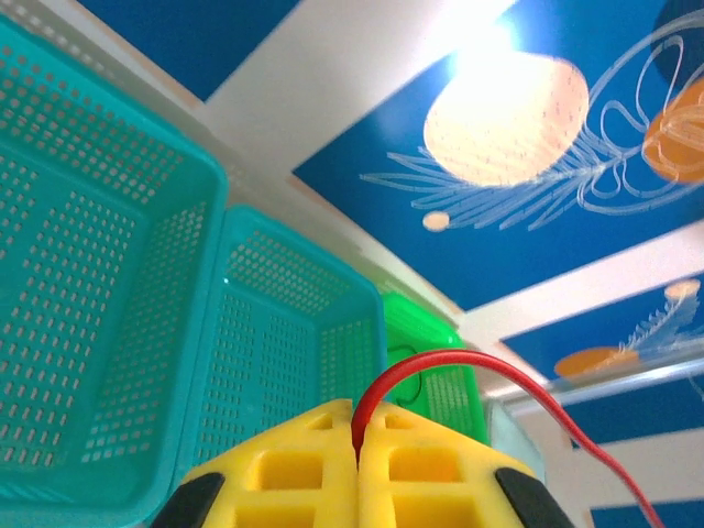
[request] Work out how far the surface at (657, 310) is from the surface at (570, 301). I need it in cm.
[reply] 16.1 cm
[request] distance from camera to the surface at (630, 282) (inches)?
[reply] 27.0 in
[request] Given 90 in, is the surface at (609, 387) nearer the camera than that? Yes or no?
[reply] Yes
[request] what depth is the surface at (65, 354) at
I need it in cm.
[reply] 37.2 cm
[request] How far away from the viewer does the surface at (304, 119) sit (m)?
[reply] 0.474 m
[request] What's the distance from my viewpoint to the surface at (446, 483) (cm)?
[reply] 6.1 cm
